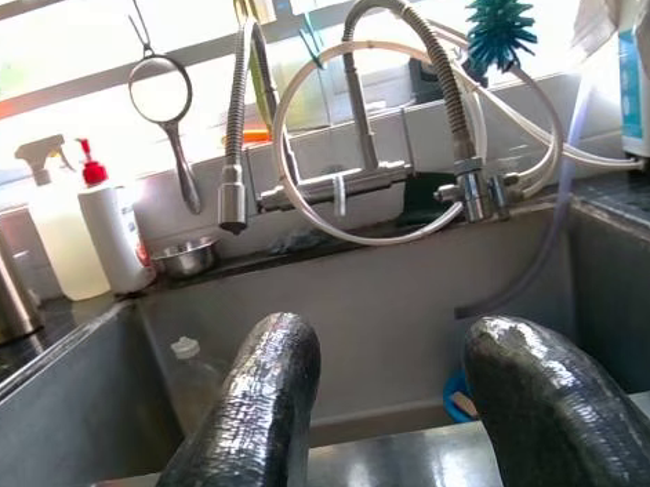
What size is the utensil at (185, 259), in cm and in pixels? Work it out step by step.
Real size ≈ 7.4 cm
Endpoints: (159, 269), (214, 250)
Size in the image = √((214 - 159)² + (269 - 250)²) = 58 px
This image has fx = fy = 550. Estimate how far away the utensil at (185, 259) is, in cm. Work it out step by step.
Distance = focal length · real size / size in the image = 550 · 7.4 / 58 = 70.2 cm
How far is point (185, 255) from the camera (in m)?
0.668
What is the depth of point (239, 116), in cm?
46.2
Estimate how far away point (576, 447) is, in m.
0.063
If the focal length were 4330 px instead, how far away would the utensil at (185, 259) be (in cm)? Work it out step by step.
Distance = focal length · real size / size in the image = 4330 · 7.4 / 58 = 552.4 cm
